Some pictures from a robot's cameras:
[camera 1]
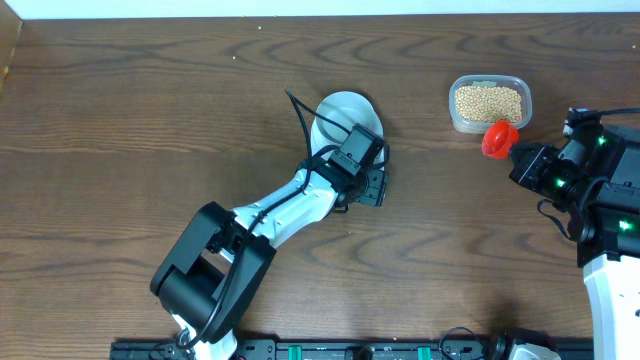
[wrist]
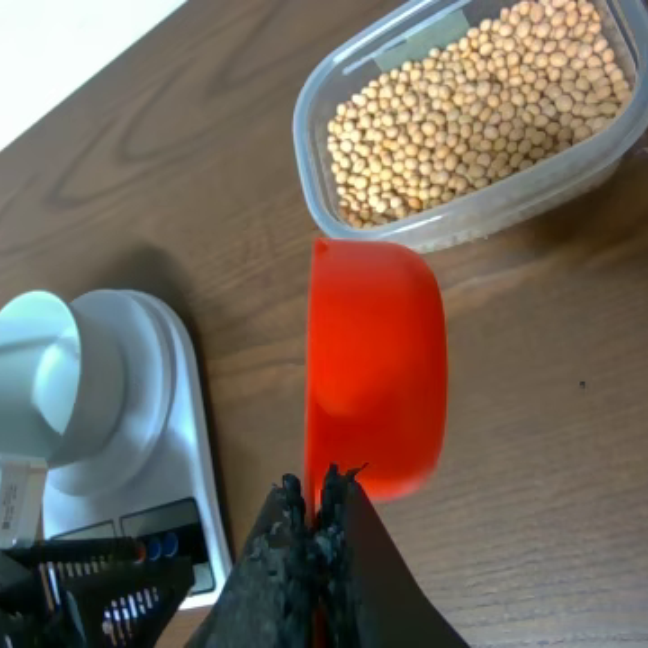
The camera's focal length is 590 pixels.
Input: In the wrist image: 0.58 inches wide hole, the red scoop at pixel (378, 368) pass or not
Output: No
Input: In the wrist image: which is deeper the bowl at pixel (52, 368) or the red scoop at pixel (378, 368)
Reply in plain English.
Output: Of the bowl at pixel (52, 368) and the red scoop at pixel (378, 368), the one sitting further away is the bowl.
